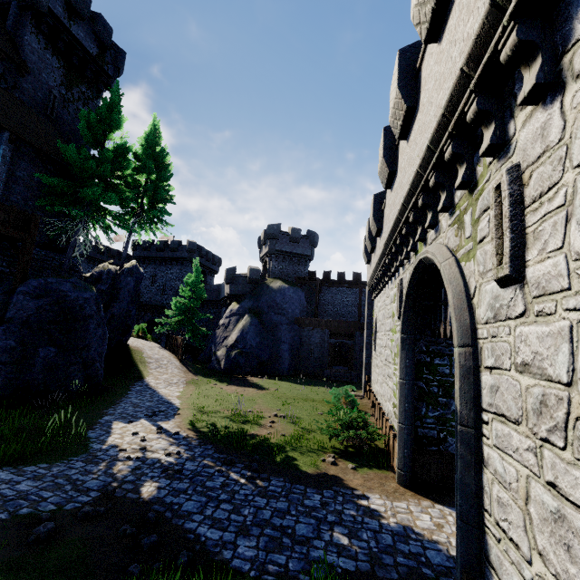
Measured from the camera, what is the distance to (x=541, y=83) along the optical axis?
10.1 feet

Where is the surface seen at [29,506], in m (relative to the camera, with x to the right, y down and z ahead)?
(-5.55, 4.60, 6.17)

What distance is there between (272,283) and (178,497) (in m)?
27.4

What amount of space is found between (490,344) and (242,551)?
19.8 ft

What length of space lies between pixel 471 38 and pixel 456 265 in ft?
11.1

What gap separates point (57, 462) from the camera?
8477mm

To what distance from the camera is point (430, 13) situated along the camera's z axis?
5.40m

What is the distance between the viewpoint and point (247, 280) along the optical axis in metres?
34.2

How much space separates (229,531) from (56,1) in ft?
109

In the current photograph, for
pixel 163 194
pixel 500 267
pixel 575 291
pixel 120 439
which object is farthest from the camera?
pixel 163 194

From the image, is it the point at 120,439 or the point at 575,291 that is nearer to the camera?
the point at 575,291

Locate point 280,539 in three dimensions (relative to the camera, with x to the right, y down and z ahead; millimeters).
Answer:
(-202, 5293, 6148)

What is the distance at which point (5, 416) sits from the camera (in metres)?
12.0

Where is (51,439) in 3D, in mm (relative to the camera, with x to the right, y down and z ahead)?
(-8305, 5185, 10086)

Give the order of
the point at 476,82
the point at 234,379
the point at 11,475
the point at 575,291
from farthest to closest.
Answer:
the point at 234,379
the point at 11,475
the point at 476,82
the point at 575,291

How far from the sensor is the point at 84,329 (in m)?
15.5

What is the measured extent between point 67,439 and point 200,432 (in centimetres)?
453

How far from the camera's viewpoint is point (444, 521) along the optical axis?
7230mm

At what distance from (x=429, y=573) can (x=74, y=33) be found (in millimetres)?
35342

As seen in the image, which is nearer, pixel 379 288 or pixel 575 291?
pixel 575 291

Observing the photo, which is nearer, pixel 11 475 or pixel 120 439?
pixel 11 475

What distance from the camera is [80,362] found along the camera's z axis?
15609mm

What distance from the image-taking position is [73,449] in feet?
31.1
